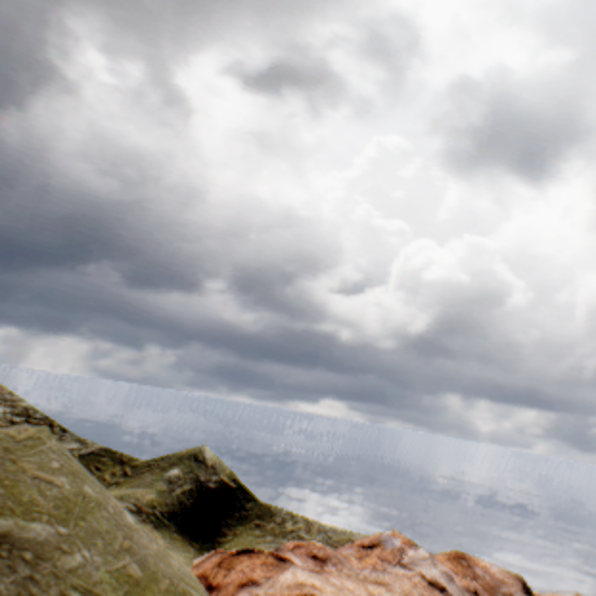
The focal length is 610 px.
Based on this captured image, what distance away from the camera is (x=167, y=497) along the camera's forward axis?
139 ft

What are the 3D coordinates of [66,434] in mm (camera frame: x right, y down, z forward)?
(-16484, 9394, 51259)

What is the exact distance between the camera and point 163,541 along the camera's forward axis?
125 ft

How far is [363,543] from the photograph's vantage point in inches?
1473

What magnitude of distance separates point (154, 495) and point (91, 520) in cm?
1852

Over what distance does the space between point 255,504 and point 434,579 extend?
578 inches

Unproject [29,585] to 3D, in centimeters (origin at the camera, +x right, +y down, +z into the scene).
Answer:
(-712, 767, 2005)

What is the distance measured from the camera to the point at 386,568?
3240 cm

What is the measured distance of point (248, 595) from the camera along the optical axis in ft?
83.0

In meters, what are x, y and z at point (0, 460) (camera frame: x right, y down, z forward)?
(-9.73, 5.17, 23.96)

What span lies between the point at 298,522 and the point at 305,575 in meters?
15.1

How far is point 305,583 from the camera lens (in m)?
26.1

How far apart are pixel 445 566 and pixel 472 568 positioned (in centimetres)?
206

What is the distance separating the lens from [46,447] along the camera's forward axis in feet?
84.5

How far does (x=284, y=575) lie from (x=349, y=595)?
9.50 feet

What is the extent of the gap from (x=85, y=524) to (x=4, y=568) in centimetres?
380

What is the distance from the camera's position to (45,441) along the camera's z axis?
2594 cm
